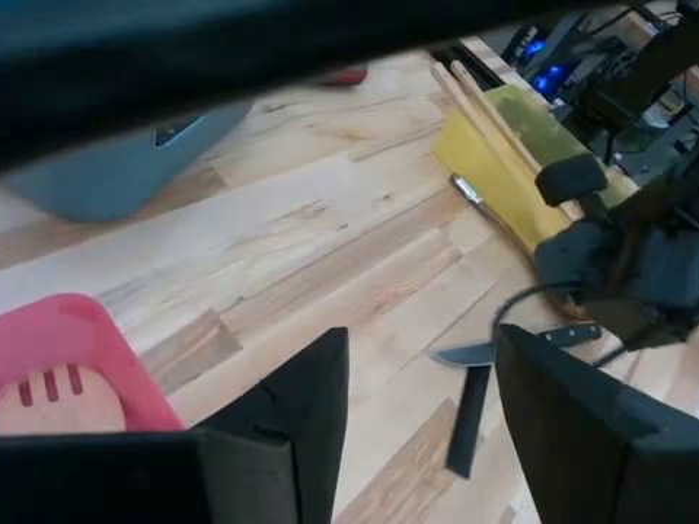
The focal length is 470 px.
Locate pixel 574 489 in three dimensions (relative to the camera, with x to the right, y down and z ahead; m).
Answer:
(0.035, 0.036, 0.071)

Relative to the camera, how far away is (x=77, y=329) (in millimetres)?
277

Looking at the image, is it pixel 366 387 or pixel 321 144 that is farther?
pixel 321 144

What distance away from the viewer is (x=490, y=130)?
0.563m

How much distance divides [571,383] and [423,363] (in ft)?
1.119

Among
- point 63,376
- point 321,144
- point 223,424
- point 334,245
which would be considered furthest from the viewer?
point 321,144

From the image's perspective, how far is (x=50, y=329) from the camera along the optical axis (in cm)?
26.6

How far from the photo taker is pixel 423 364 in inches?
15.95

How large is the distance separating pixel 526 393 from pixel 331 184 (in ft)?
1.384

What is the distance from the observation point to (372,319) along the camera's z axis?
1.352 feet

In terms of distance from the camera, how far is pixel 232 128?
1.577ft

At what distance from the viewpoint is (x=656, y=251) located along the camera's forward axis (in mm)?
314

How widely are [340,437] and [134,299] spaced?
29.6 cm

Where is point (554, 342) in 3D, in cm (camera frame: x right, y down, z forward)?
(21.0, 8.3, 46.8)

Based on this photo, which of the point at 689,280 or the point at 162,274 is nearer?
the point at 689,280

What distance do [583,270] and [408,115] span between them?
34.4cm

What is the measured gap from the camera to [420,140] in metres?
0.605
